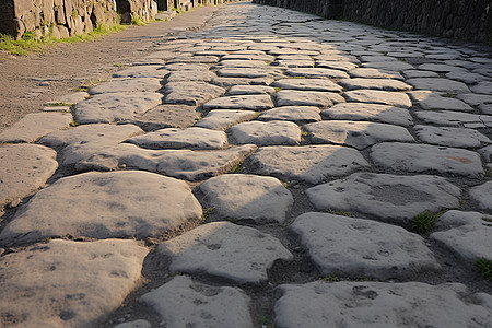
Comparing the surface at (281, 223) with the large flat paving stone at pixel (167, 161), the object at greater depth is the large flat paving stone at pixel (167, 161).
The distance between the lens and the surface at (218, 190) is 246 centimeters.
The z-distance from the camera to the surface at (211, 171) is 263 centimeters.
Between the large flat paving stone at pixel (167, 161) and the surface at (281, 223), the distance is 65 centimeters.
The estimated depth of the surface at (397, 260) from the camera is 205 centimeters.
